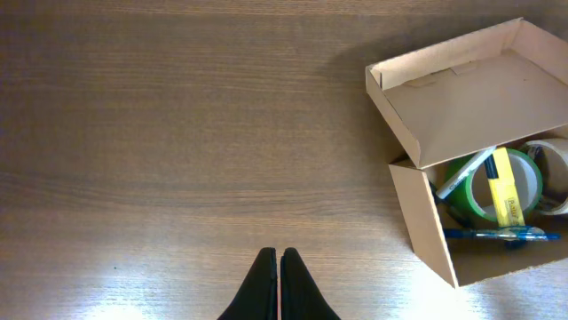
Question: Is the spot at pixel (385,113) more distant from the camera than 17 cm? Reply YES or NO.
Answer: YES

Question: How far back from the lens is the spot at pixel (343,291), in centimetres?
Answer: 40.9 cm

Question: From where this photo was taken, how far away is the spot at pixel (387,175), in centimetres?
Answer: 39.9 cm

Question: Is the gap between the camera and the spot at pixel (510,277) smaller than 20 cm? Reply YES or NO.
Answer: NO

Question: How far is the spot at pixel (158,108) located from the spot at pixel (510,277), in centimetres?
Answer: 54.9 cm

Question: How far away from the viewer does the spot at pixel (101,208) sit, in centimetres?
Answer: 41.1 cm

